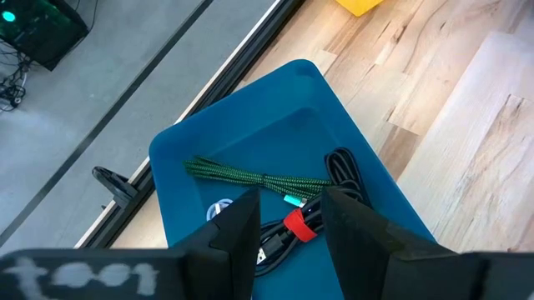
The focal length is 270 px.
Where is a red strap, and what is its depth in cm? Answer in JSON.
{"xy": [294, 221], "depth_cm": 23.4}
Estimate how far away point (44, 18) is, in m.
1.95
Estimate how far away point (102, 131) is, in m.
1.63
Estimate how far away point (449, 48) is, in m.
0.29
